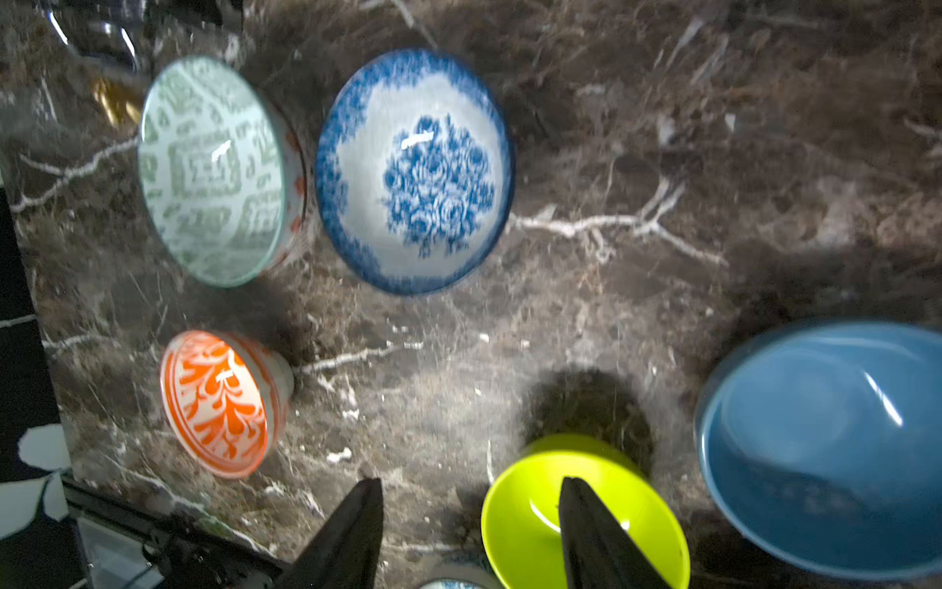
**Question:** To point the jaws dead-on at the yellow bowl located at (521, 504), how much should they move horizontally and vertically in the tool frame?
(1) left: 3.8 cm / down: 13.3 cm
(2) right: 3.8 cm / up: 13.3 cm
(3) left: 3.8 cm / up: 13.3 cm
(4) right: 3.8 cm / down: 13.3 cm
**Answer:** 4

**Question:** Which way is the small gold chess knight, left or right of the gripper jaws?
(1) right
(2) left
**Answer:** 2

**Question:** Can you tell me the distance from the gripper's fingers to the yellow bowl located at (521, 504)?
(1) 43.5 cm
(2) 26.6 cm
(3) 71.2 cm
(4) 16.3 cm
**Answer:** 4

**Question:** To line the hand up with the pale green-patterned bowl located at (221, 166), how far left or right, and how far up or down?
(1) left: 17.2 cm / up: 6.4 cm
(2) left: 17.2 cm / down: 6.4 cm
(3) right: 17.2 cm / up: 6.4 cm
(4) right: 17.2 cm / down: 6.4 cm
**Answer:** 1

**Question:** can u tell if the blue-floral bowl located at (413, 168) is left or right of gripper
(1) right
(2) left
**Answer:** 2

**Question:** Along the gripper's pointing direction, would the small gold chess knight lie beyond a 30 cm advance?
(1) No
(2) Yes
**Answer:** 1

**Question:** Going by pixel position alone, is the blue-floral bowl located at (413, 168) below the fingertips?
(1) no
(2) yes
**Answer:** 1

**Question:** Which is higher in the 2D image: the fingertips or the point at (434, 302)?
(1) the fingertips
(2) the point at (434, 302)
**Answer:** 2

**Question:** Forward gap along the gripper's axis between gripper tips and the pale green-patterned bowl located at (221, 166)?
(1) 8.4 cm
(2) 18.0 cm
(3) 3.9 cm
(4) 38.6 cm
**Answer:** 2

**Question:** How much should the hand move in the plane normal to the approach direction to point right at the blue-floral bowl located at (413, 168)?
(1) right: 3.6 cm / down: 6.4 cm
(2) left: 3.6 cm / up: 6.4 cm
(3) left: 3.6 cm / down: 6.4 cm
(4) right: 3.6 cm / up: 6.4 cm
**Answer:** 2

